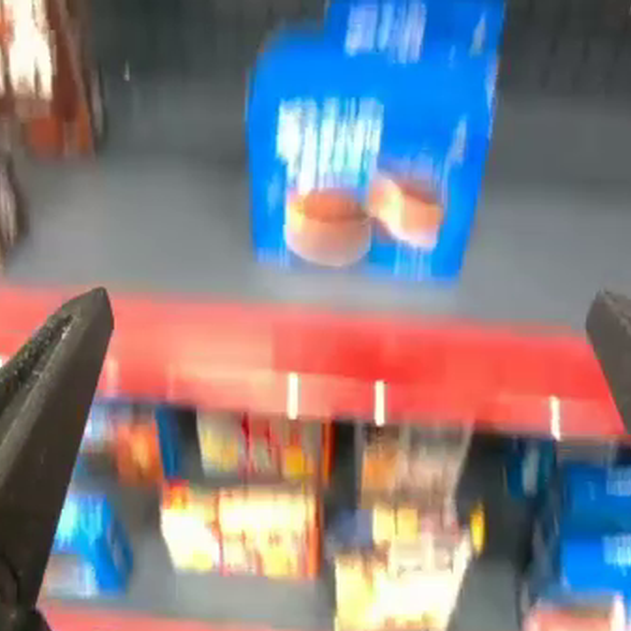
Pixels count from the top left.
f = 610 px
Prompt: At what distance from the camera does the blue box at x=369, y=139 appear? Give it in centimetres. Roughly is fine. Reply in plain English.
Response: The blue box at x=369, y=139 lies at roughly 27 cm from the camera.

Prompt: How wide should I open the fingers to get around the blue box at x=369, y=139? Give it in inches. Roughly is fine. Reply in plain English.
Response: Edge to edge, the blue box at x=369, y=139 spans 4 in.

